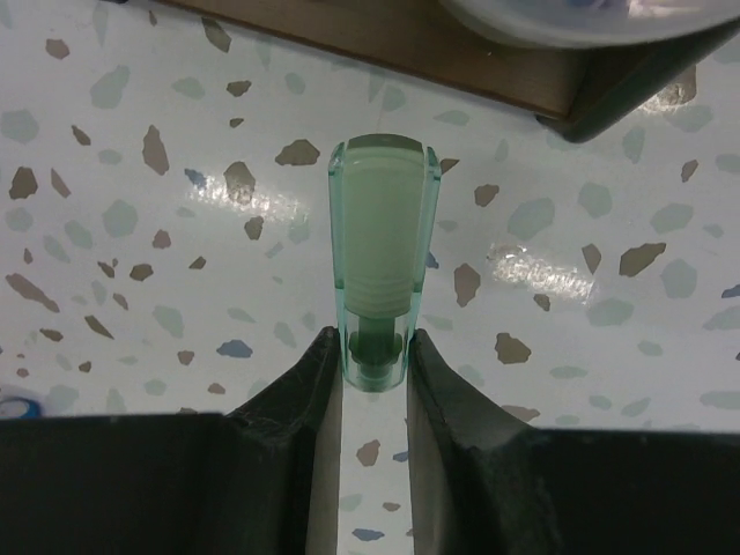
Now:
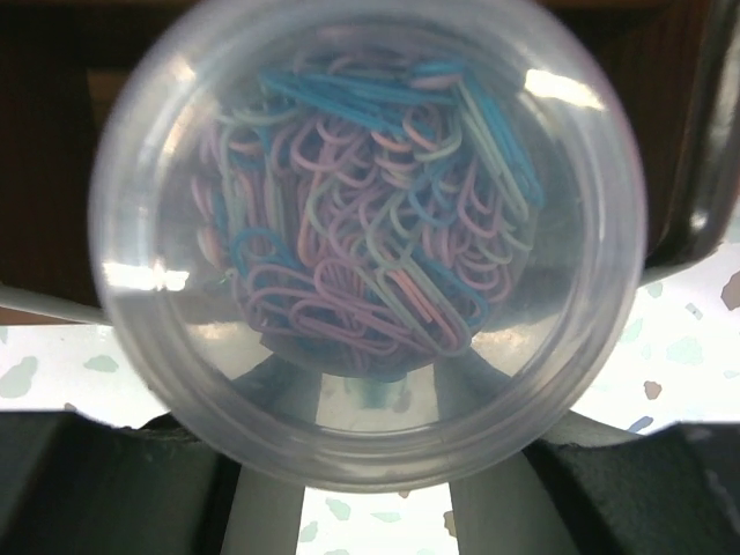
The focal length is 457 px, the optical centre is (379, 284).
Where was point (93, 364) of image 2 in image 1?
[181, 86]
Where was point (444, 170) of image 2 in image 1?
out of view
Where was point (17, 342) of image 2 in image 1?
[113, 46]
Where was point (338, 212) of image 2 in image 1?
out of view
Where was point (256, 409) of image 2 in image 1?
moved
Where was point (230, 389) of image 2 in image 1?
moved
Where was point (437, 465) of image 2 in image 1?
moved
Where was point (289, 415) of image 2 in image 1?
moved
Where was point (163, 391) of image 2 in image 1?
moved
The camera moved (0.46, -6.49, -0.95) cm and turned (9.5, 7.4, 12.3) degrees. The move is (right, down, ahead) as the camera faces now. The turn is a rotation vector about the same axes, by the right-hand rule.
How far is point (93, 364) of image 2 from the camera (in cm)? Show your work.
Same point in image 1: (181, 86)
Lens distortion: small
Without the rotation = (181, 86) rotated by (-9.5, -7.4, -12.3) degrees = (87, 212)
Disparity in y = 212 - 364 = -152 px
Pixels from centre = 212 - 284 = -72 px
Depth = (focal length * move down - pixels from centre * move ahead) / disparity = (457 * (-6.49) - (-72) * (-0.95)) / (-152) = (-2965.93 - 68.4) / (-152) = -3034.33 / (-152) = 20.0 cm
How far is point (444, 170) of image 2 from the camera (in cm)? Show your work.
Same point in image 1: out of view, so can't triangulate
Depth: about 6.1 cm
